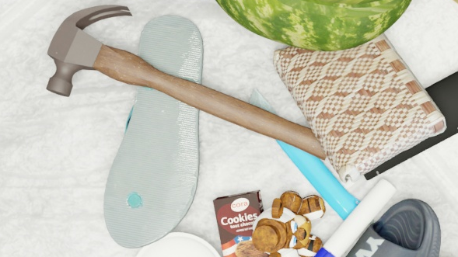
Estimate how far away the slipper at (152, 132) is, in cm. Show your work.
Edges: (190, 20), (137, 248)
Real span parallel to the image plane ≈ 26.8 cm
Apparent span = sqrt((190 - 137)^2 + (248 - 20)^2) = 234 px
Focal length ≈ 710 px
Distance = focal length * real span / apparent span = 710 * 26.8 / 234 = 81.3 cm
